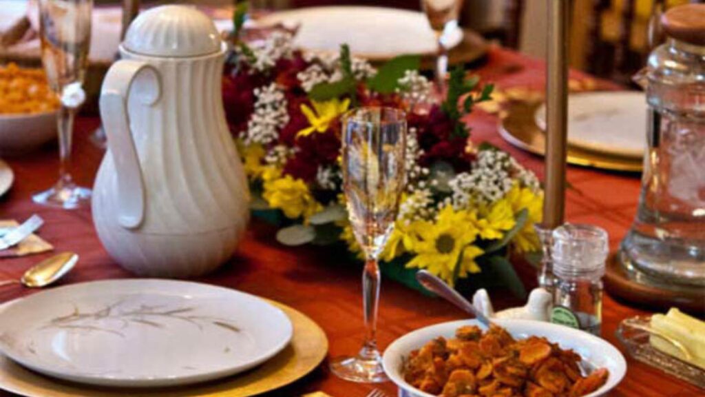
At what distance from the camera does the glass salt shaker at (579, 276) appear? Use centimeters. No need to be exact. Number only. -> 179
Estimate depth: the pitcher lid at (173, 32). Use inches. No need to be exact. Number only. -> 75
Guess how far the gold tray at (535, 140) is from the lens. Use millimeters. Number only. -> 2388
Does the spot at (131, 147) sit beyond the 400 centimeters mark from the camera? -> no
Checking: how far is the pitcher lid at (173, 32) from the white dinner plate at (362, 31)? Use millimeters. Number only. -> 877
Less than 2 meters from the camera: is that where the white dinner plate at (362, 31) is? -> no
